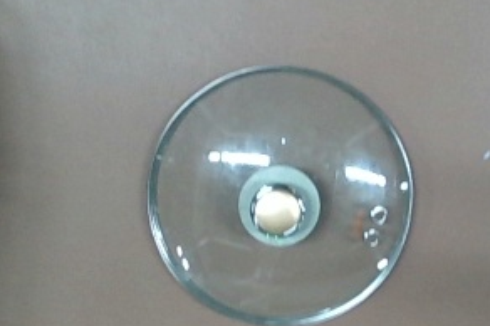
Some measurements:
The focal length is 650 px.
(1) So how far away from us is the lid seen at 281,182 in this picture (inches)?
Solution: About 21 inches
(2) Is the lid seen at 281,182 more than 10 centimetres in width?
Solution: Yes
